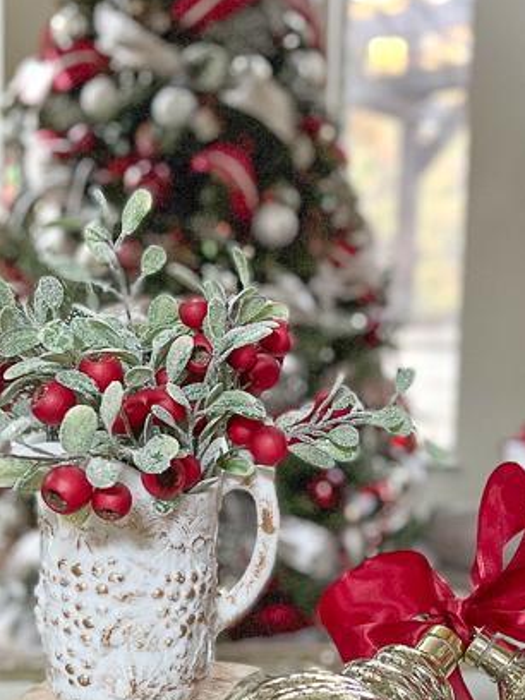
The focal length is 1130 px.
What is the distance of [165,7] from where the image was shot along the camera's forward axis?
7.77ft

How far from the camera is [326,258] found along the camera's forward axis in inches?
97.3

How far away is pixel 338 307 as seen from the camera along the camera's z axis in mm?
2508

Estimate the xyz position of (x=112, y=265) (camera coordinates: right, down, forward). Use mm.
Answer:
(-98, -55, 746)

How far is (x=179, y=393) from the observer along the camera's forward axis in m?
0.66

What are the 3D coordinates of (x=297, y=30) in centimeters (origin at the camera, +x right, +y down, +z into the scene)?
(8, -68, 247)

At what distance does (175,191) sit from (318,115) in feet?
1.17

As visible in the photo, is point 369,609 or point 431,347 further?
point 431,347

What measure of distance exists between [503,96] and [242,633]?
7.40 ft

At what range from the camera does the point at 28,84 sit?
2489mm

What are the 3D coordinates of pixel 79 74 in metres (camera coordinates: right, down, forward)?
(-0.37, -0.56, 2.37)

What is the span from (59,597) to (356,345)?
5.55 ft

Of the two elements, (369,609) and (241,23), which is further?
(241,23)

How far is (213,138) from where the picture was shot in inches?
91.0

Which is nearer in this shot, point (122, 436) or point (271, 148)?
point (122, 436)

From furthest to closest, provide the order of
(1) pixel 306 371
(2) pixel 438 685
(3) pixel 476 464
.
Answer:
1. (3) pixel 476 464
2. (1) pixel 306 371
3. (2) pixel 438 685

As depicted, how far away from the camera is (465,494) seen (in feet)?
12.8

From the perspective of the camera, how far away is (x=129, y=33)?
225 centimetres

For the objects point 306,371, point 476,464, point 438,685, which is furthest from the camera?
point 476,464

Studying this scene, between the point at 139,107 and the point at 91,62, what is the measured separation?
0.14 meters

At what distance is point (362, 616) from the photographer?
2.45ft

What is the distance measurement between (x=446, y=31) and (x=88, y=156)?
2.12 meters

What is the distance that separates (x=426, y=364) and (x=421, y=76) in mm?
1041
